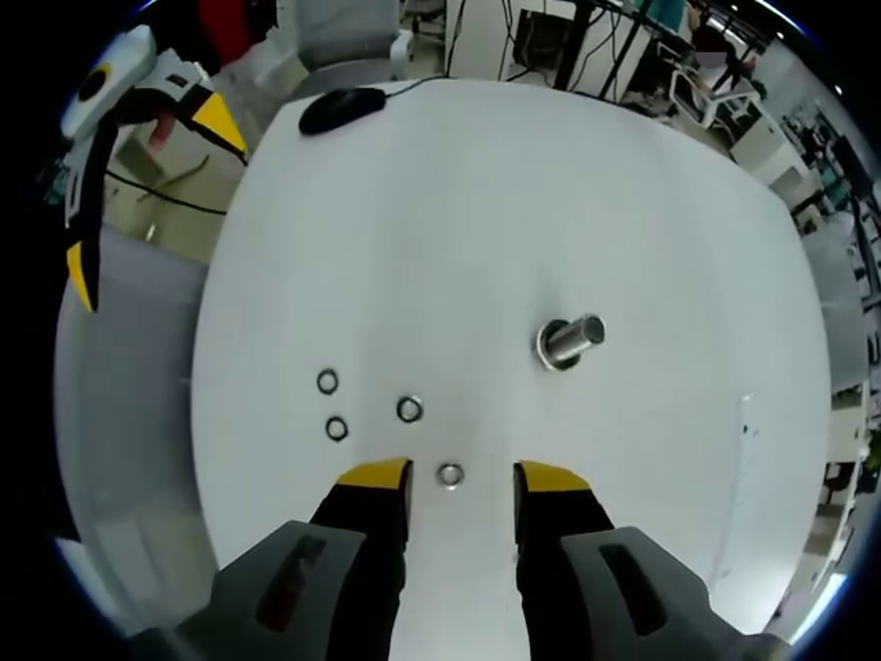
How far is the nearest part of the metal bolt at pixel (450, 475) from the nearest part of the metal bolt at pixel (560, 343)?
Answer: 9.0 cm
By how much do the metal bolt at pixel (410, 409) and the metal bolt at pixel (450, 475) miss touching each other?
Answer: 3.6 cm
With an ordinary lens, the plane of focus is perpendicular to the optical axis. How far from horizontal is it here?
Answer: 14 degrees
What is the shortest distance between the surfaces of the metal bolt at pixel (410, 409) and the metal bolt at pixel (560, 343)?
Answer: 8.6 cm
